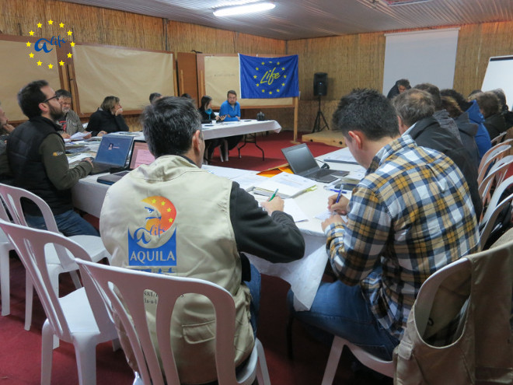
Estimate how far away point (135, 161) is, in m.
2.285
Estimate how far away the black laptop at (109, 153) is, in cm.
244.3
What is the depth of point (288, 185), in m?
1.876
